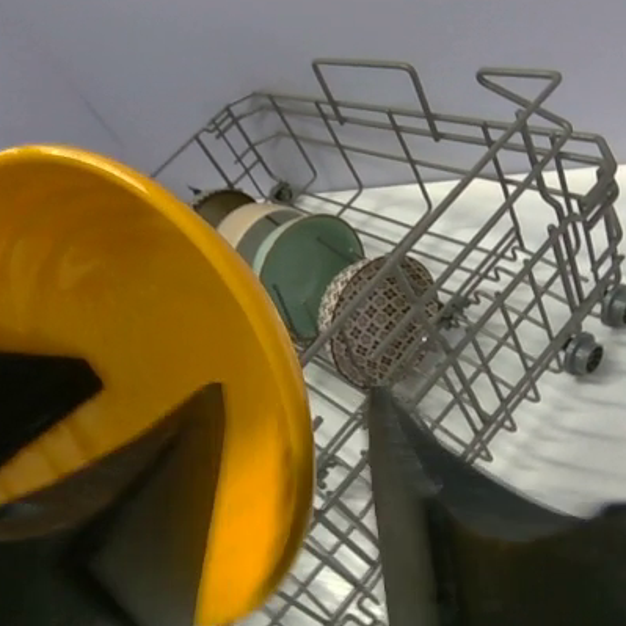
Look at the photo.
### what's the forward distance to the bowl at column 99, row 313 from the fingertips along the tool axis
0.037 m.

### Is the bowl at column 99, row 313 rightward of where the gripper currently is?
Nope.

